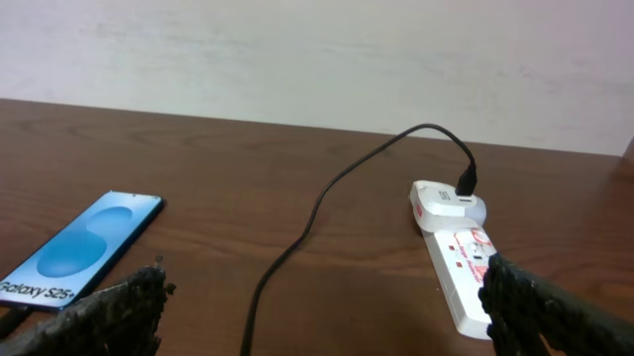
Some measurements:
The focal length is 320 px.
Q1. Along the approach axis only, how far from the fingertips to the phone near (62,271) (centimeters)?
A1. 14.7 cm

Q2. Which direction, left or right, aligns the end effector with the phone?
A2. left

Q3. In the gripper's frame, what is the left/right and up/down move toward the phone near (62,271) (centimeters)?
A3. 22.2 cm left, then 12.1 cm down

